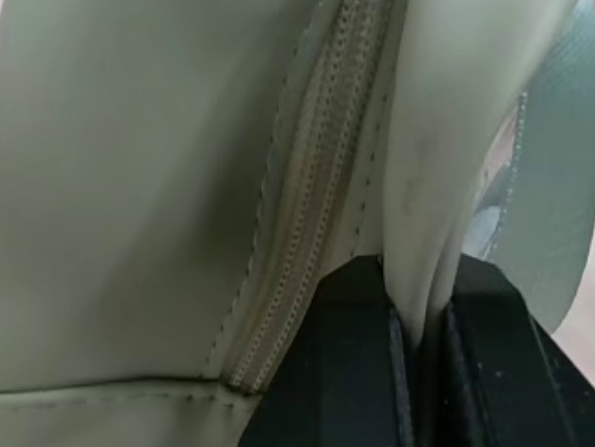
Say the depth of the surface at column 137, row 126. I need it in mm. 86 mm
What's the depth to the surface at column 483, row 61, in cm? 7.4 cm
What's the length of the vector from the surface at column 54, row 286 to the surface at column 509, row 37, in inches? 2.4 in
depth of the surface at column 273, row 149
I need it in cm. 9.2 cm
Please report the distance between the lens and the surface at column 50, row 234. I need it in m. 0.090 m
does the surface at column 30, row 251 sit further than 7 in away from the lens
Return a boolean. False
